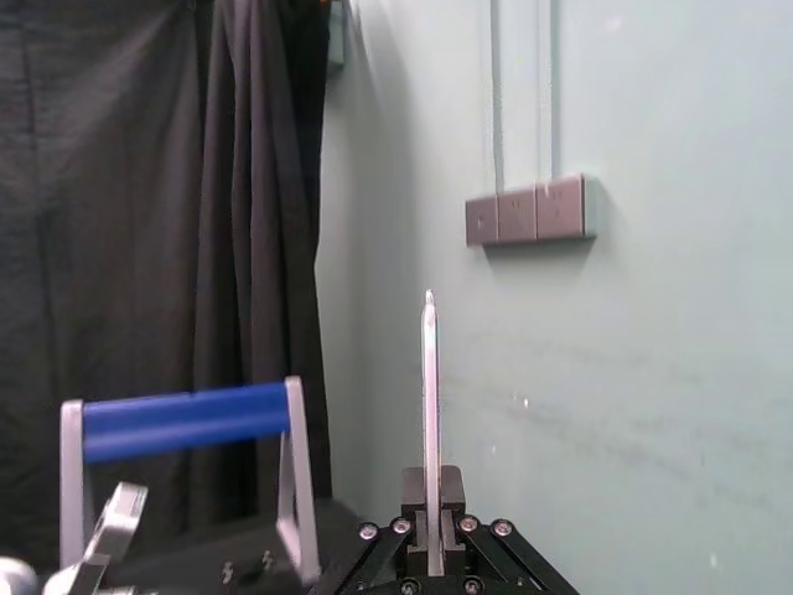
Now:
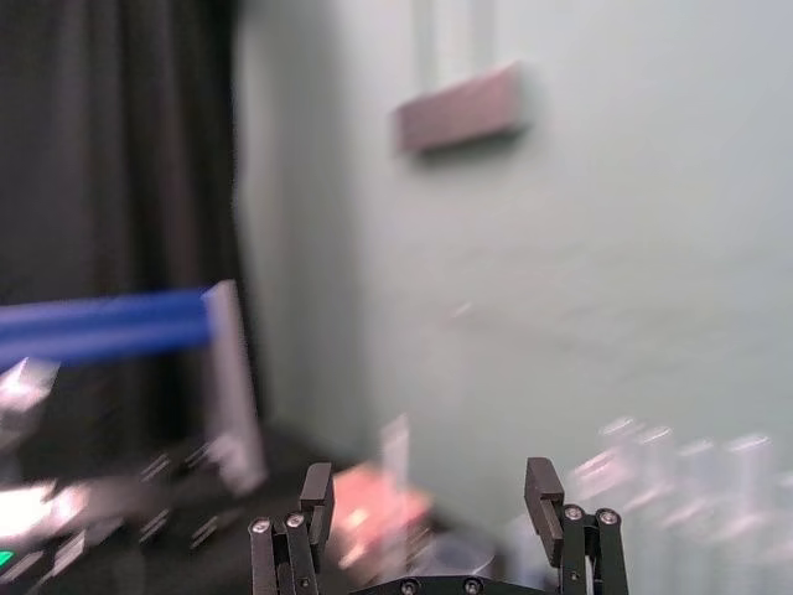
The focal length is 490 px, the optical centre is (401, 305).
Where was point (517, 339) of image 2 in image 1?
[583, 442]
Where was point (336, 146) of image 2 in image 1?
[406, 231]
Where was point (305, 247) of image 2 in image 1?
[371, 322]
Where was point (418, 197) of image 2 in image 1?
[484, 289]
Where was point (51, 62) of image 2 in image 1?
[160, 155]
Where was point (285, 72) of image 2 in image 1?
[361, 158]
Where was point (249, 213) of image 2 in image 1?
[320, 283]
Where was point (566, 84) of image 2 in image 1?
[637, 198]
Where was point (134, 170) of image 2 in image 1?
[221, 251]
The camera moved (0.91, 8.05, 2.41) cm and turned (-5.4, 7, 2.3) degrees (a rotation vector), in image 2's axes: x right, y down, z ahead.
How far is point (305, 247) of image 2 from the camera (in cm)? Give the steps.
Same point in image 1: (371, 322)
Lens distortion: small
With the camera's turn undone = (371, 322) rotated by (5.4, -7, -2.3) degrees = (310, 278)
Disparity in y = 278 - 247 = 31 px
Pixels from centre = 278 - 305 = -27 px
Depth = (focal length × move down - pixels from centre × move ahead) / disparity = (490 × 8.05 - (-27) × 2.41) / 31 = (3944.5 - (-65.07)) / 31 = 4009.57 / 31 = 129.3 cm
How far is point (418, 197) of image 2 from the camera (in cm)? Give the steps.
Same point in image 1: (484, 289)
Lens distortion: small
With the camera's turn undone = (484, 289) rotated by (5.4, -7, -2.3) degrees = (422, 241)
Disparity in y = 241 - 197 = 44 px
Pixels from centre = 241 - 305 = -64 px
Depth = (focal length × move down - pixels from centre × move ahead) / disparity = (490 × 8.05 - (-64) × 2.41) / 44 = (3944.5 - (-154.24)) / 44 = 4098.74 / 44 = 93.2 cm
